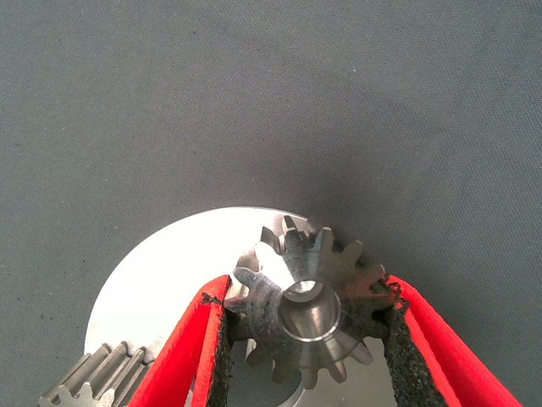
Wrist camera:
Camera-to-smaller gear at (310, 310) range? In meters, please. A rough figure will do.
0.08
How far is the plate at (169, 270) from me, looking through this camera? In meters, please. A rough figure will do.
0.13
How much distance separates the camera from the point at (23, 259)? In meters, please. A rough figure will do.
0.13
